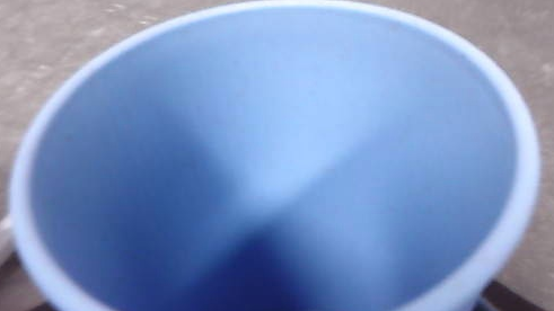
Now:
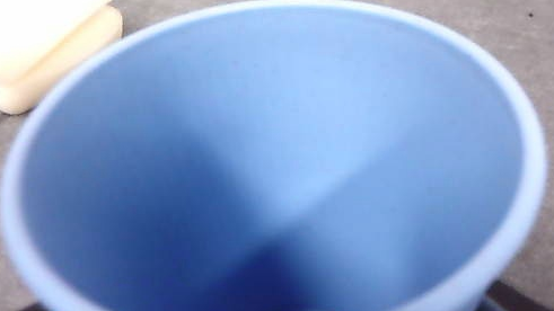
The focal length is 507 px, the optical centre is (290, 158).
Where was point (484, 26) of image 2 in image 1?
hidden
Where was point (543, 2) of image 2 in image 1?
[505, 56]
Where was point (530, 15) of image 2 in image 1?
hidden
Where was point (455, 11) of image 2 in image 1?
hidden
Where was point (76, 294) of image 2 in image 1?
on the gripper
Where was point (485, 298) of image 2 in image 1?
on the gripper
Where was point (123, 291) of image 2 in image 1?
on the gripper
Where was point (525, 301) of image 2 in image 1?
on the gripper
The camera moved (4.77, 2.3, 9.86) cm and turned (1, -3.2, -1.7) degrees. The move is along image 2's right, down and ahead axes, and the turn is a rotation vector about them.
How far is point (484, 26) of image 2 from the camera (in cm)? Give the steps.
In image 1: hidden, so can't triangulate
Depth ≈ 28.8 cm
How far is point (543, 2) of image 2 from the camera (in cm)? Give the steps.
In image 1: (505, 56)
Lens distortion: small
Corrected for the turn = (505, 56) rotated by (-1, 3.2, 1.7) degrees = (541, 70)
Parallax in y = 70 - 2 = 68 px
Pixels from centre = 70 - 158 = -88 px
Depth = (focal length × move down - pixels from centre × move ahead) / parallax = (507 × 2.3 - (-88) × 9.86) / 68 = (1166.1 - (-867.68)) / 68 = 2033.78 / 68 = 29.9 cm
